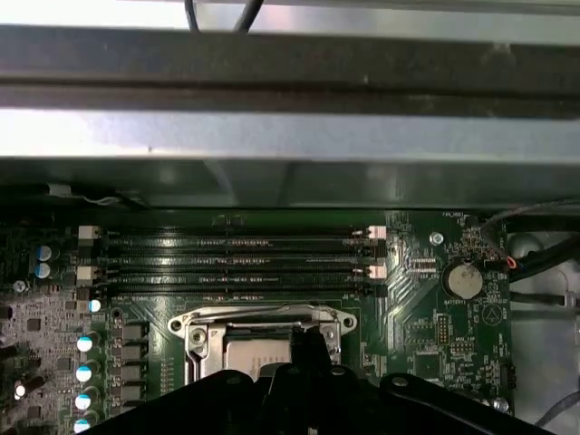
Checking: how far is the surface at (96,402) from my camera right now in mm? No need to be exact. Digits only.
=> 190
Of the surface at (505,217) and the surface at (236,376), which lies nearer to the camera?
=> surface at (236,376)
If I'm looking through this camera, how far away is the round silver coin cell battery at (462,280) in mm? No need to be exact. Digits only.
=> 202
Looking at this photo, what's the depth of the surface at (382,72) in mm? No need to be exact. Digits only.
=> 53
